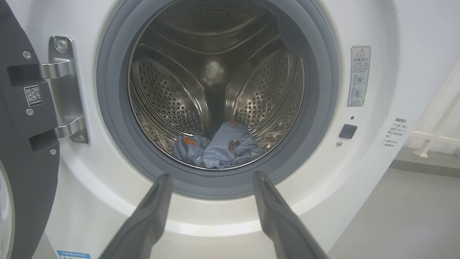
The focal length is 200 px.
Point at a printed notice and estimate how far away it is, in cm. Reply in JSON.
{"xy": [360, 52], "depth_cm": 25.7}
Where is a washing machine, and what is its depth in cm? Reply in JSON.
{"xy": [320, 70], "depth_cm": 26.4}
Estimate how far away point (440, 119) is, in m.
1.34
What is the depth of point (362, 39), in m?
0.25
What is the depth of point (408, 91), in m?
0.27
